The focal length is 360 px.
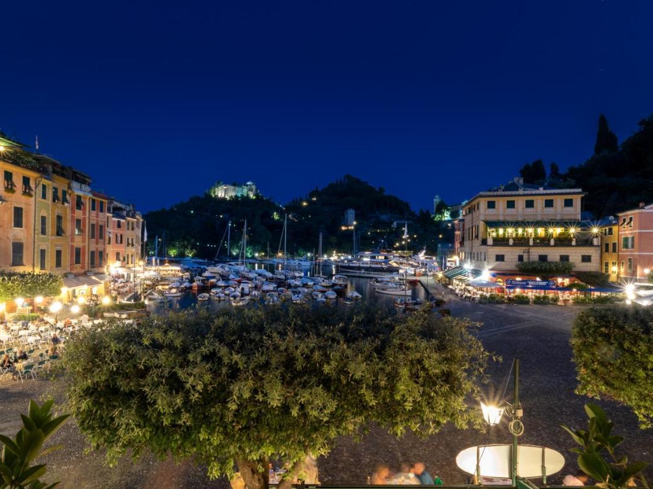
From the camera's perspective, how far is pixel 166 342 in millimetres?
5535

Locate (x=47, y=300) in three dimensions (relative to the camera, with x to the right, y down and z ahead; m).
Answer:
(-22.92, 4.65, 28.54)

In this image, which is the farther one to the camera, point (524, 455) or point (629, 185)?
point (629, 185)

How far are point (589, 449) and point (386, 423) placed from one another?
13.3 ft

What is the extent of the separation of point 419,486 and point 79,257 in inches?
1504

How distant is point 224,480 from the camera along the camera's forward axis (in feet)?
32.5

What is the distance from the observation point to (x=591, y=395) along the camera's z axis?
10.8m

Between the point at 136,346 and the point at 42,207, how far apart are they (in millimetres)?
30085

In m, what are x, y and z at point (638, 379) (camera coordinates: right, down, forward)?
(8.30, 3.62, 9.92)

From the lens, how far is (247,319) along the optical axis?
660 centimetres

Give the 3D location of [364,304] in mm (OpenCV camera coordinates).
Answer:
(755, 1242, 7411)

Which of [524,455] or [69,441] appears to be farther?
[69,441]

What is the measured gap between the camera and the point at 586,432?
278 centimetres

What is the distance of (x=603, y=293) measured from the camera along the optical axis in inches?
1486

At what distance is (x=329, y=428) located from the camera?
5.51m

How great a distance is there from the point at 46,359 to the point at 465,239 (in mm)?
58543

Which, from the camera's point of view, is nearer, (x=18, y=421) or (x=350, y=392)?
(x=350, y=392)

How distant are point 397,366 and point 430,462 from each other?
289 inches

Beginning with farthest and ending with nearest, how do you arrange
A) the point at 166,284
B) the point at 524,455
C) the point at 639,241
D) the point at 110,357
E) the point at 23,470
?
the point at 166,284 > the point at 639,241 > the point at 524,455 > the point at 110,357 > the point at 23,470

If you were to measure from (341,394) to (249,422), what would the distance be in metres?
1.46

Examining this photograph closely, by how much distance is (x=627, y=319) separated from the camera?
1069 centimetres

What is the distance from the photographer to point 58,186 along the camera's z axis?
98.0 feet

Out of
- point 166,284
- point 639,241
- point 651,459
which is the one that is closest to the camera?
point 651,459
